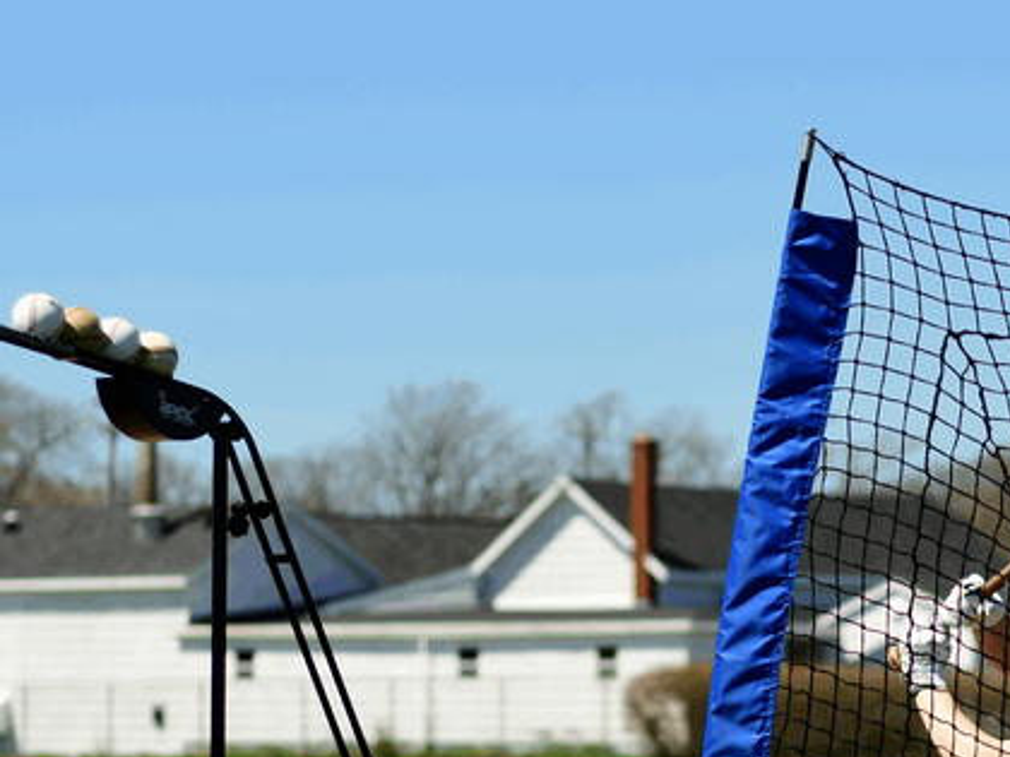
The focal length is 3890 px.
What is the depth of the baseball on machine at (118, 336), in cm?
712.5
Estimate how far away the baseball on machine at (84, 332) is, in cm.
695.3
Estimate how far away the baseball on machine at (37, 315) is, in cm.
676.2
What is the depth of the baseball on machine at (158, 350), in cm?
730.9
